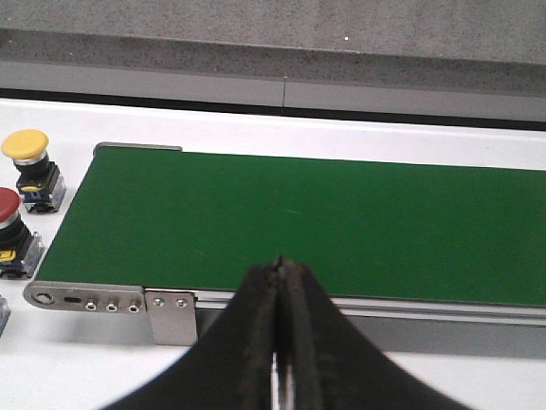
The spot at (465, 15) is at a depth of 610 mm.
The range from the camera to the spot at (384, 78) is 546 mm.
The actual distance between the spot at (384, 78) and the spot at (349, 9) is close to 124 mm.
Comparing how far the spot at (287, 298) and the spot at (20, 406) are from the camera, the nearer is the spot at (287, 298).
